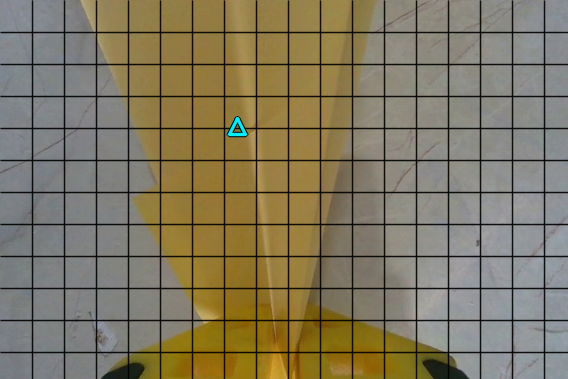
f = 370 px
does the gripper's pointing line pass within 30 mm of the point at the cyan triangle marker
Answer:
no
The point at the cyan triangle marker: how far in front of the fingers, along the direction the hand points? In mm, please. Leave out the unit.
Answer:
24
